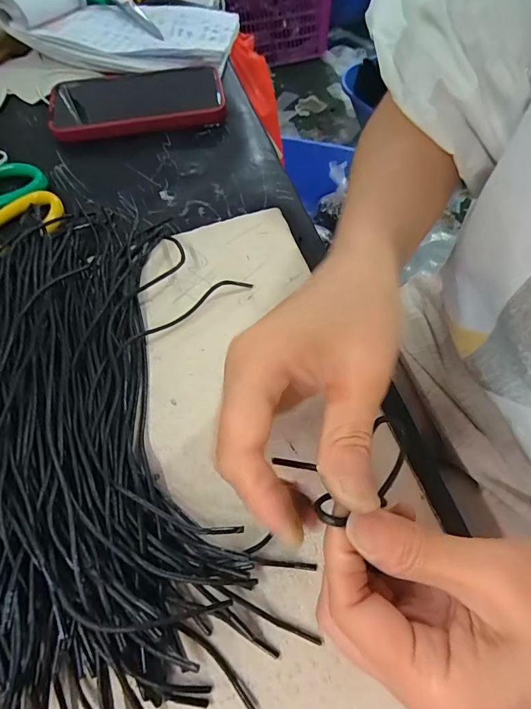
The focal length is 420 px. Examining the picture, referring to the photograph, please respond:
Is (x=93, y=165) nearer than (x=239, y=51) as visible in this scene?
Yes

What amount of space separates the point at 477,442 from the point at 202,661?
0.253 metres

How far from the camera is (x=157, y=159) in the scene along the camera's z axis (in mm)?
411

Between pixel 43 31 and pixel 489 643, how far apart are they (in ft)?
2.021

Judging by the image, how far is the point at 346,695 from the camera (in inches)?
7.23

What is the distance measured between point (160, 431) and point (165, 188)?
0.237m

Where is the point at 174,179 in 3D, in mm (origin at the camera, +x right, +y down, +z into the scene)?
(-80, -158, 393)

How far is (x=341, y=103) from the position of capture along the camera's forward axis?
1831 mm

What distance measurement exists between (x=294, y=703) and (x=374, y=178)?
0.278 meters

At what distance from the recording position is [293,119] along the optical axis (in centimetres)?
172.3

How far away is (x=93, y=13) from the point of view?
520mm

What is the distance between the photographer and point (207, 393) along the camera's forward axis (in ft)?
0.858

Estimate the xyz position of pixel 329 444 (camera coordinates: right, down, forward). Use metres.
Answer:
(0.025, 0.034, 0.157)

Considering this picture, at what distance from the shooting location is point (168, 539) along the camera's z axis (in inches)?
8.45

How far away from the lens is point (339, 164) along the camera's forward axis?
126.7 cm

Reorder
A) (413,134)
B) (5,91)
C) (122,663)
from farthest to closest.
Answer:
(5,91) → (413,134) → (122,663)

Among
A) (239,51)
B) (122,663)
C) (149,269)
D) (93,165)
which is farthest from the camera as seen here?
(239,51)

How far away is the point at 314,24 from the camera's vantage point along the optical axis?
1.942 metres

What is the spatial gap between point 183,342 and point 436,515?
0.185 metres

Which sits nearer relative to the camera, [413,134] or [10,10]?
[413,134]

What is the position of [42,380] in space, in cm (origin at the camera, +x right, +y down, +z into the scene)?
(-12.4, 1.5, 24.8)

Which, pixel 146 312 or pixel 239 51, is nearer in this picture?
pixel 146 312

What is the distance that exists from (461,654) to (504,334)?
19.7 cm
